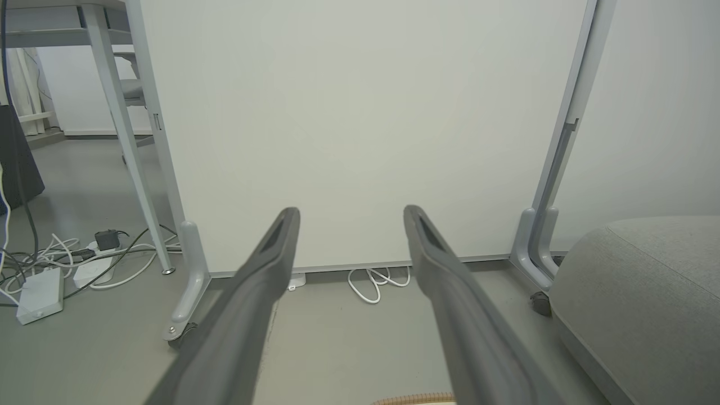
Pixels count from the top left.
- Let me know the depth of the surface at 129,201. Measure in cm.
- 138.2 cm.
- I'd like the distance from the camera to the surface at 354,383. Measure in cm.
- 57.3 cm.
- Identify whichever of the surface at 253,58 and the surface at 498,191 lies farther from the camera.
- The surface at 498,191.
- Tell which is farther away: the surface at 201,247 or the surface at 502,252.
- The surface at 502,252.
